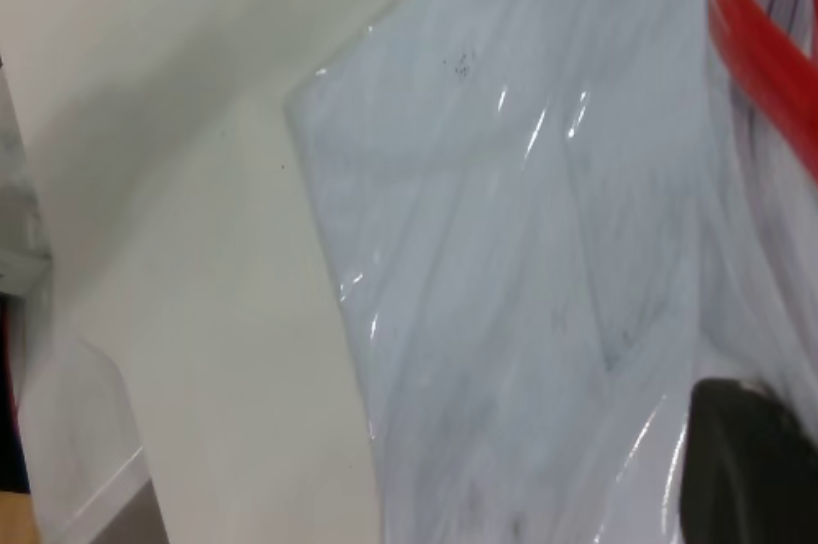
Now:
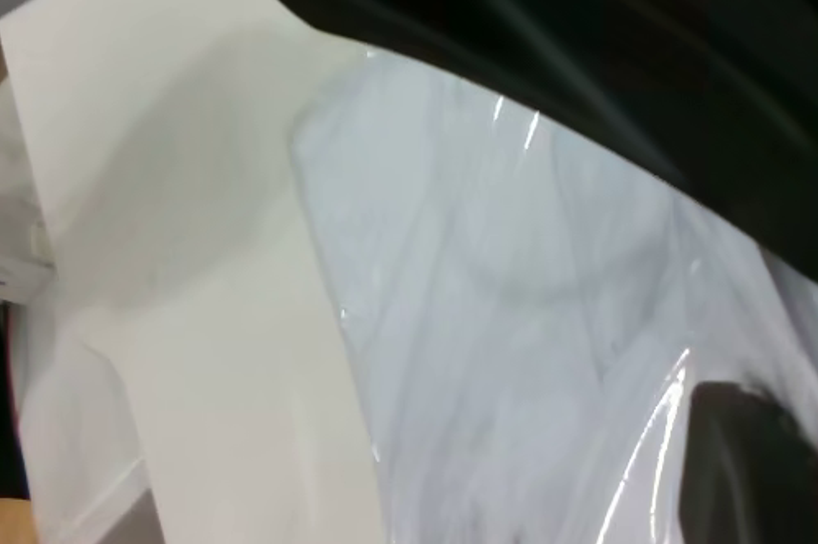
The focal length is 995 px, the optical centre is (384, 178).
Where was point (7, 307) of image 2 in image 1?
[4, 299]
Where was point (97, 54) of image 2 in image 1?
[92, 45]
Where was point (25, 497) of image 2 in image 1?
[26, 490]
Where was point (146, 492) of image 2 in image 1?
[146, 484]
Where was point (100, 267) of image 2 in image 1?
[98, 261]
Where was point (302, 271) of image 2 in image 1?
[303, 264]
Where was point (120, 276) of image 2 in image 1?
[118, 269]
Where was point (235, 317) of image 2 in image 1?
[235, 311]
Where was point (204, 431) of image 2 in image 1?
[204, 427]
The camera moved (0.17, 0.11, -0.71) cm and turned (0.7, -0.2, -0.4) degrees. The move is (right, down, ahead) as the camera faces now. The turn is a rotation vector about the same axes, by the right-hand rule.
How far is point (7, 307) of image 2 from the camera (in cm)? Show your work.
In image 1: (4, 299)
Lens distortion: small
Without the rotation = (4, 299) rotated by (-0.7, 0.2, 0.4) degrees = (7, 309)
Disparity in y = 309 − 307 = 2 px, too small to triangulate
Estimated depth ≈ 103.1 cm
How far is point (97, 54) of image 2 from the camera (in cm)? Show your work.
In image 1: (92, 45)
Lens distortion: small
Without the rotation = (92, 45) rotated by (-0.7, 0.2, 0.4) degrees = (97, 55)
Disparity in y = 55 − 54 = 1 px, too small to triangulate
Estimated depth ≈ 54.8 cm
